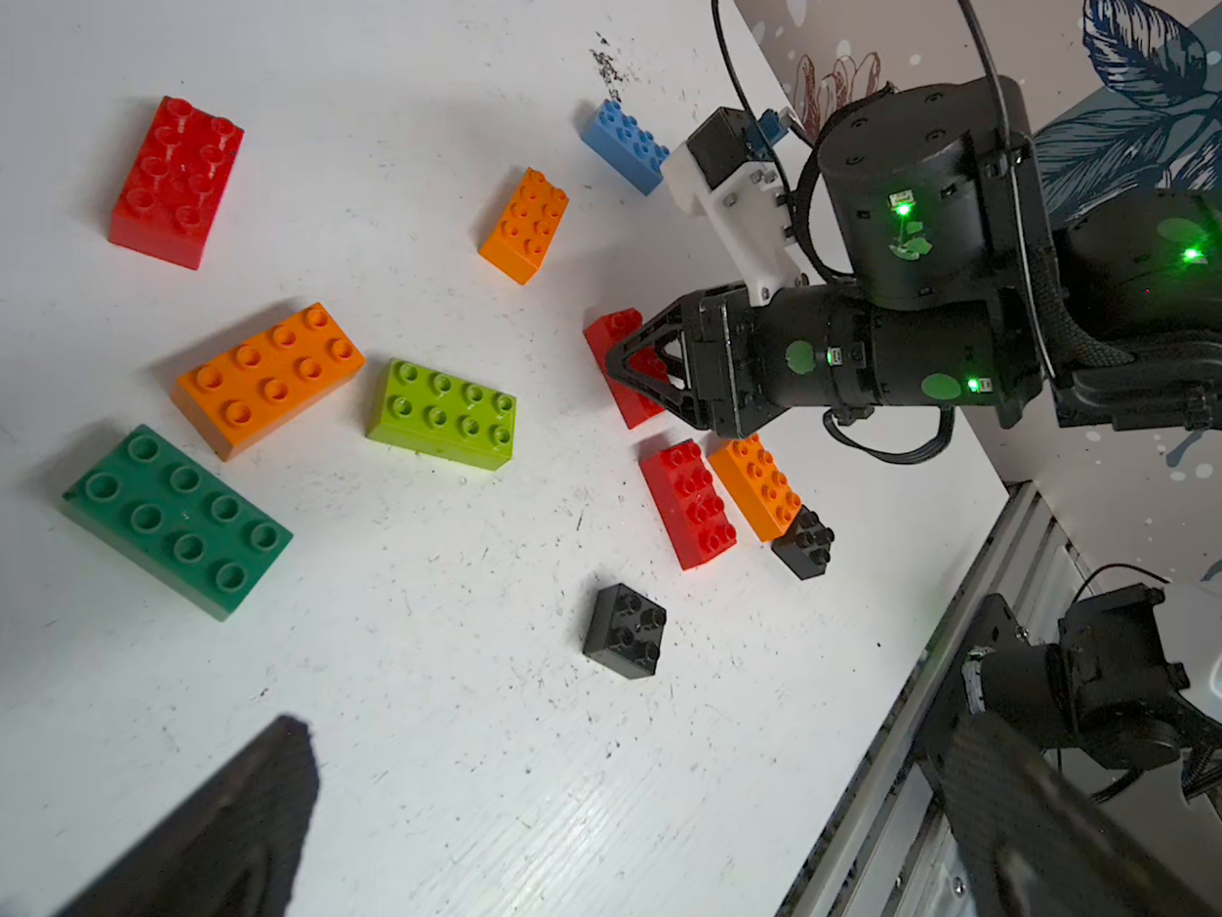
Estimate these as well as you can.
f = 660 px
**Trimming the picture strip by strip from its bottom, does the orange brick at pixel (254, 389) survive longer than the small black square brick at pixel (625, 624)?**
yes

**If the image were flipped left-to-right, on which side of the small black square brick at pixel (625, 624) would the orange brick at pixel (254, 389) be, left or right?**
right

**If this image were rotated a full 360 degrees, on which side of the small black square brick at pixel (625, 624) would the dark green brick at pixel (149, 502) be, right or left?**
left

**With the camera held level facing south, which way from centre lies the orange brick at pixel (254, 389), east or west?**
east

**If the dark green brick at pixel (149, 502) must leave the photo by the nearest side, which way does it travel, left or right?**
left

